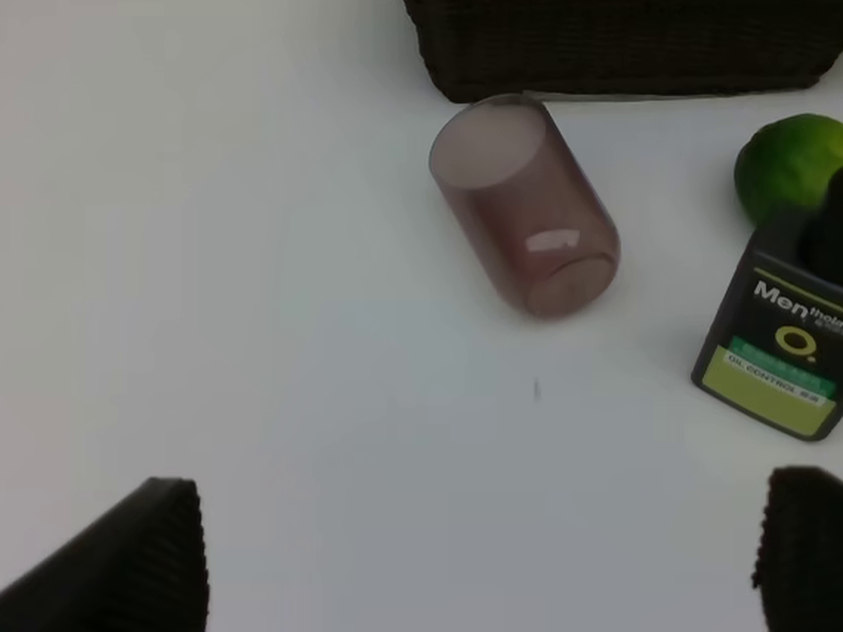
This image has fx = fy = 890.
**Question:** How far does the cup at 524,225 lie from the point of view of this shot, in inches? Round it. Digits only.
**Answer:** 16

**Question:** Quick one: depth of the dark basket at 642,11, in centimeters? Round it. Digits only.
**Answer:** 47

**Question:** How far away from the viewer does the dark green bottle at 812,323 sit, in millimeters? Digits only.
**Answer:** 341

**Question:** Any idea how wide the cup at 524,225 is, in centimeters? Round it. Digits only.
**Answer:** 6

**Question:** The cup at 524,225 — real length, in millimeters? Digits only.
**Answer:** 112

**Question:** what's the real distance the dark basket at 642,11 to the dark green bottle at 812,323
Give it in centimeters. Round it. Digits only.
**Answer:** 21

